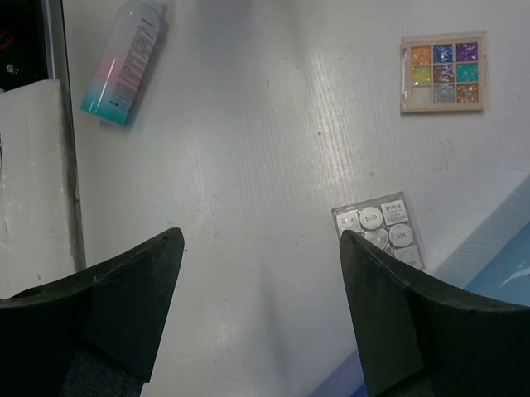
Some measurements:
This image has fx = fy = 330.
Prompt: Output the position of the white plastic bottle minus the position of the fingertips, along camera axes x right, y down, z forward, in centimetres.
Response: (-15.8, -12.3, 18.0)

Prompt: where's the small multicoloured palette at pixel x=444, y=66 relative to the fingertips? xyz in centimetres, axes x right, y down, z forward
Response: (16.2, -13.7, 14.4)

